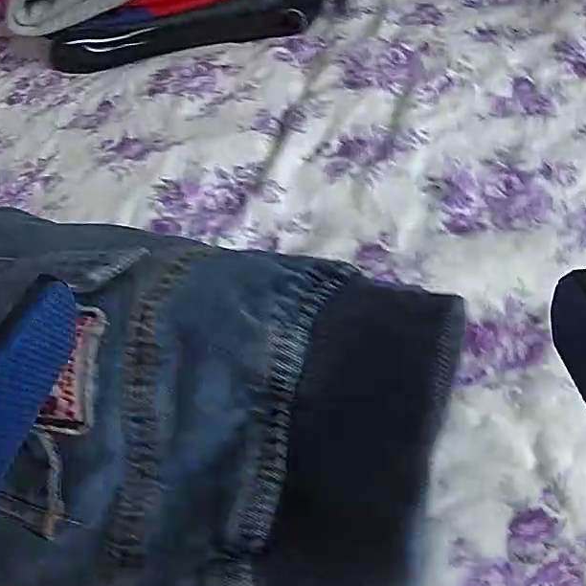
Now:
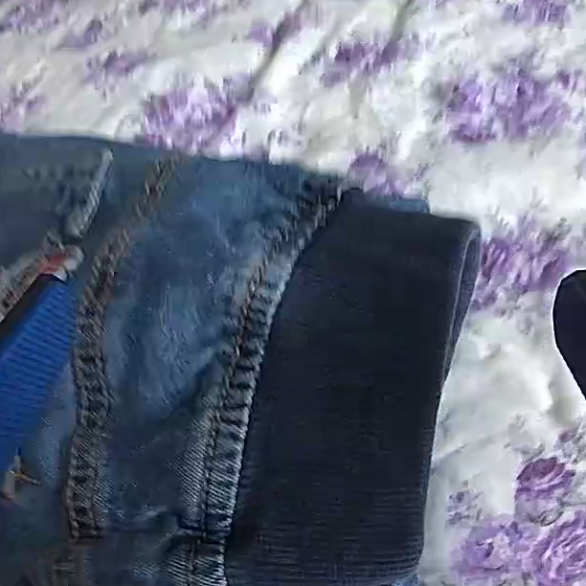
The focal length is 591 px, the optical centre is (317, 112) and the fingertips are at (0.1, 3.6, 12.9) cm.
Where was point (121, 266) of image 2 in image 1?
[160, 340]
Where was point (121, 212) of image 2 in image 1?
[146, 284]
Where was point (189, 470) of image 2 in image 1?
[226, 506]
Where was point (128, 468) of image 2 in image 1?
[171, 506]
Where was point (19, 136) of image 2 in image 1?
[44, 219]
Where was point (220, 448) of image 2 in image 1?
[254, 486]
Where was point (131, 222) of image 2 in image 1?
[158, 294]
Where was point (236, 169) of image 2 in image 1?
[252, 256]
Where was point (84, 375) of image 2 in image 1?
[135, 433]
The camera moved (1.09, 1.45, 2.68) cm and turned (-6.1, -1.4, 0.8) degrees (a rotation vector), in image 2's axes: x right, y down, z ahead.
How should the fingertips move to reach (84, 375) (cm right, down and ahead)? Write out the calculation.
Same point in image 1: (135, 433)
Lens distortion: significant, but it mostly cancels in the depth
Without the rotation = (135, 433) rotated by (6.1, 1.4, -0.8) degrees = (163, 356)
Disparity in x = 163 - 84 = 79 px
Pixels from centre = 163 - 317 = -154 px
Depth = (focal length * move right - pixels from centre * move ahead) / disparity = (591 * 1.09 - (-154) * 2.68) / 79 = (644.19 - (-412.72)) / 79 = 1056.91 / 79 = 13.4 cm
Right of the camera ~ -6.0 cm
Down from the camera ~ 6.8 cm
From the fingertips = (right, down, depth) - fingertips = (-6.0, 6.8, 13.4) - (0.1, 3.6, 12.9) = (-6.1, 3.2, 0.5) cm
Would closing now pinch that exact spot? no
